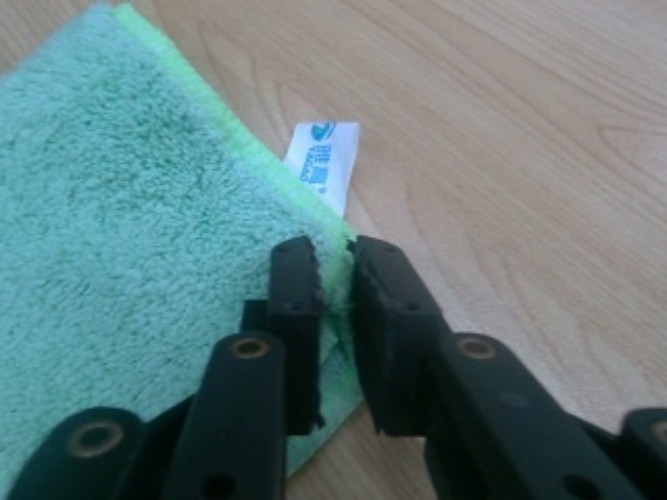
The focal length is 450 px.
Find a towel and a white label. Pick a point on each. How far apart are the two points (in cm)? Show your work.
Towel: at (61, 261), depth ≈ 9.3 cm
White label: at (324, 157), depth ≈ 10.5 cm
Gap in the image plane ≈ 6.0 cm
Depth gap = 10.5 - 9.3 = 1.2 cm
Straight-line distance = √(gap in the image plane² + depth gap²) = √(6.0² + 1.2²) = 6.1 cm
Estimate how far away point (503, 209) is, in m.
0.12
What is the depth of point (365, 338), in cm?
8.3
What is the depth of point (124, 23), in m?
0.10
